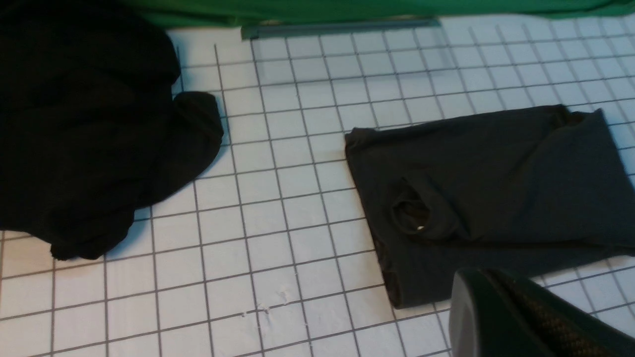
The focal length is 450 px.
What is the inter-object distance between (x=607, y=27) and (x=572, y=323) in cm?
82.7

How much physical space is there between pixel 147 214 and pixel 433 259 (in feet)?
1.01

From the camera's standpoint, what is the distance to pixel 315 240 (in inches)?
19.67

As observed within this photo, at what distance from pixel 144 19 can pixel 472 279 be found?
0.57 metres

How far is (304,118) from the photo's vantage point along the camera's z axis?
0.57 m

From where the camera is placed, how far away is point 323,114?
0.57 meters

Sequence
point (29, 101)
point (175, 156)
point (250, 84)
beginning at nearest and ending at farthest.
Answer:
point (29, 101) < point (175, 156) < point (250, 84)

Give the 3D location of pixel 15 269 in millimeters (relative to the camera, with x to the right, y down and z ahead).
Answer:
(-296, 84, 438)

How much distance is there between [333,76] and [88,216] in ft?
1.13

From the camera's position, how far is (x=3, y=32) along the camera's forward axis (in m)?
0.41

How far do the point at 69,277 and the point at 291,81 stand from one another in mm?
342

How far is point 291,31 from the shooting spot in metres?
0.62

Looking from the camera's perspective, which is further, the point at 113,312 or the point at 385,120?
the point at 385,120

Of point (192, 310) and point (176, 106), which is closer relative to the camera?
point (192, 310)

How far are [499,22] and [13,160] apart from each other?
67.0cm

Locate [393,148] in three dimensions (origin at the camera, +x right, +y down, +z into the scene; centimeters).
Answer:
(9.2, -4.3, 55.3)

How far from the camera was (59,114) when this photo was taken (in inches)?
16.54

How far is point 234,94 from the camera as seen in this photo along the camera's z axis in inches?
22.32

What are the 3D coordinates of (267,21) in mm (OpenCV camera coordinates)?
(-70, -222, 612)

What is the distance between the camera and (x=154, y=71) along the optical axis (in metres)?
0.49

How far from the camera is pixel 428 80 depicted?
2.053ft

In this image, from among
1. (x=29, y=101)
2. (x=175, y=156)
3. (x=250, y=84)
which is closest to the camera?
(x=29, y=101)

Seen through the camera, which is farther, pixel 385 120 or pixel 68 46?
pixel 385 120
